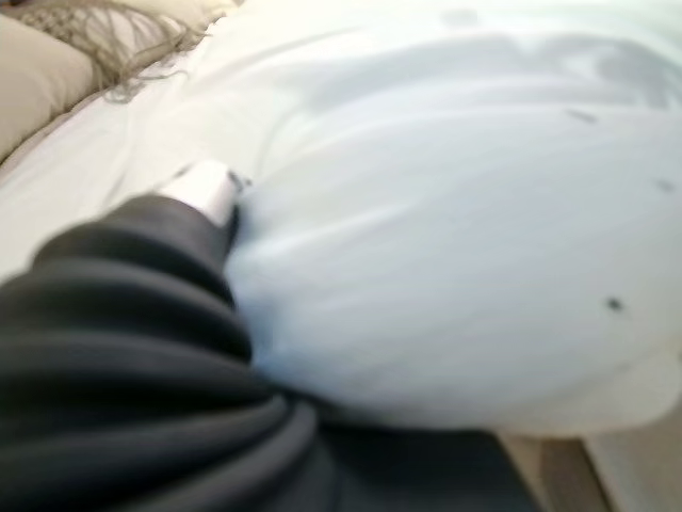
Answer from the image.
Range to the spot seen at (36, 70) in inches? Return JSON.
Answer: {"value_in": 22.5}
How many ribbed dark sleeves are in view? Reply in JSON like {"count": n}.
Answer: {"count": 1}
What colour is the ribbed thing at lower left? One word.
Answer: Black
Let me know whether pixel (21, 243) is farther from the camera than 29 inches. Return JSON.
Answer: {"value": false}
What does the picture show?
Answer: A blurry close view of pale, wrinkled fabric with a few dark specks, a dark ribbed object in the lower left, and beige cushions with stringy fringe in the upper left.
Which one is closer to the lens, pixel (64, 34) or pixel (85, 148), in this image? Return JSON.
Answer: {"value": "pixel (85, 148)"}
